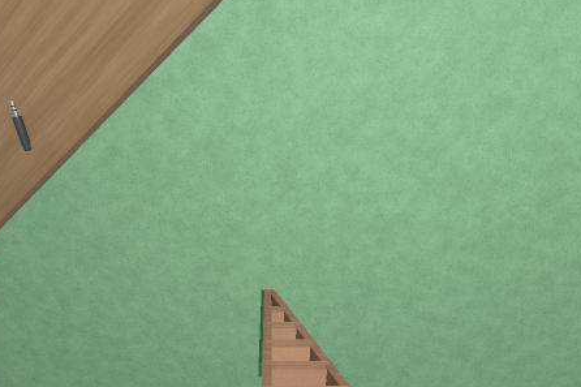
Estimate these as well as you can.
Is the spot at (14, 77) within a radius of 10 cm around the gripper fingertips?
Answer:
no
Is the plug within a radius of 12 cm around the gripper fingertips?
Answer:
no
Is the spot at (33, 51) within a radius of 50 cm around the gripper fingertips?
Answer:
yes
